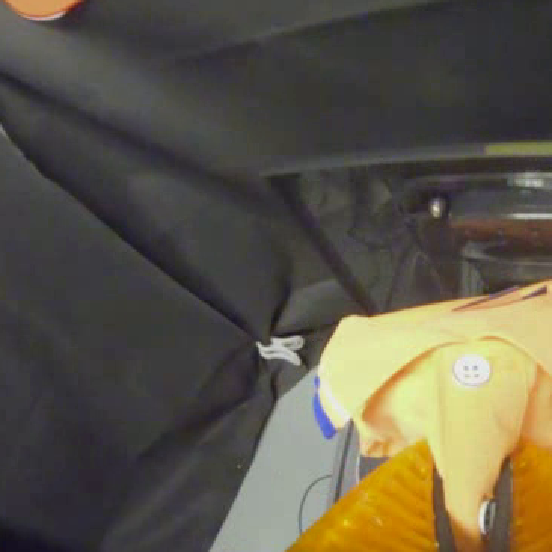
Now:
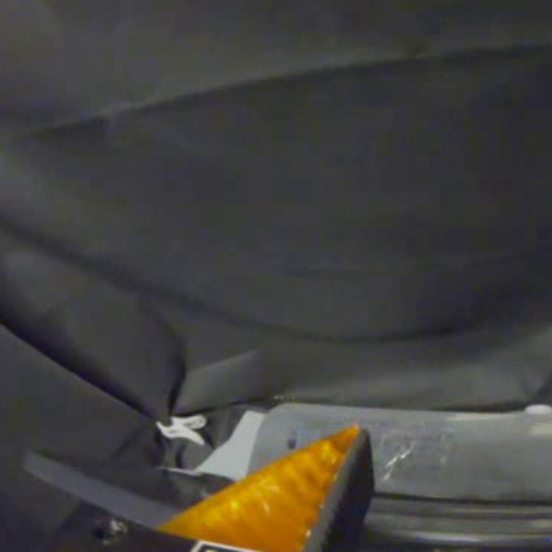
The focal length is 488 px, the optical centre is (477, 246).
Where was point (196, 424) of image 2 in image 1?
[295, 345]
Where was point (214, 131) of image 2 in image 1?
[352, 51]
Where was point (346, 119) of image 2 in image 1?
[465, 41]
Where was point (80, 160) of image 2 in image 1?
[220, 81]
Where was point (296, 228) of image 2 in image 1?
[415, 138]
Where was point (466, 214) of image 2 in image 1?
out of view
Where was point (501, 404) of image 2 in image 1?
out of view
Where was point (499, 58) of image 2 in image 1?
out of view
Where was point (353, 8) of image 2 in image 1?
out of view
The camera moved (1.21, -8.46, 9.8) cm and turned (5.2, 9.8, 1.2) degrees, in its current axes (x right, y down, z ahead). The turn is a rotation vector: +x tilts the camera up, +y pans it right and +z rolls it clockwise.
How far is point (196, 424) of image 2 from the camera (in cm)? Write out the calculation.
Same point in image 1: (295, 345)
Lens distortion: too large to triangulate
Estimated depth ≈ 94.5 cm
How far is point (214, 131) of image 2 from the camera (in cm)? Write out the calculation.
Same point in image 1: (352, 51)
Lens distortion: too large to triangulate
Estimated depth ≈ 39.8 cm
